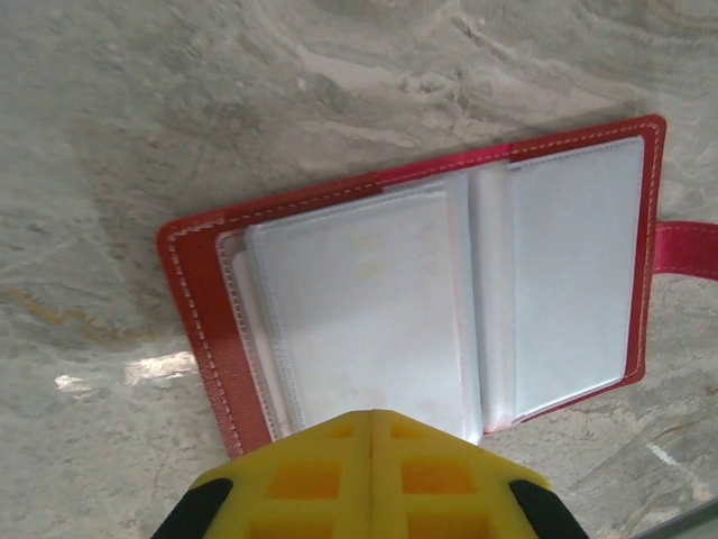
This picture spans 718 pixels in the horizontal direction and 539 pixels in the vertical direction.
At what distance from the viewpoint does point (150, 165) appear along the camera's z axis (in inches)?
4.01

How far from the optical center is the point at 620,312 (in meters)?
0.162

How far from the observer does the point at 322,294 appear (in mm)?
116

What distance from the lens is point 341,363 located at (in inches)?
4.93

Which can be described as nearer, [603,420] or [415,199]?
[415,199]

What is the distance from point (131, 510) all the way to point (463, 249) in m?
0.122

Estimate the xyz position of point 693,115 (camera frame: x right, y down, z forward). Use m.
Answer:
(0.118, -0.056, 0.157)

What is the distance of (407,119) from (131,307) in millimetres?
87

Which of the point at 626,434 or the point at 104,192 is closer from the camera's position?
the point at 104,192

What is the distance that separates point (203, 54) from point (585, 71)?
112mm

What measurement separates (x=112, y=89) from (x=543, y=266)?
12.9cm

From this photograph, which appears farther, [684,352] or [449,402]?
[684,352]

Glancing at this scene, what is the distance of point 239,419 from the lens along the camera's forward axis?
0.122 metres

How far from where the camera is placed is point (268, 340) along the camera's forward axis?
116 mm

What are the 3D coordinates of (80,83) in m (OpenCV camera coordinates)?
(-0.060, -0.040, 0.093)

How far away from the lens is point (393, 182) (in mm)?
120

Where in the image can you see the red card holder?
(370, 303)

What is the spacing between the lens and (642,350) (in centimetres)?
17.3
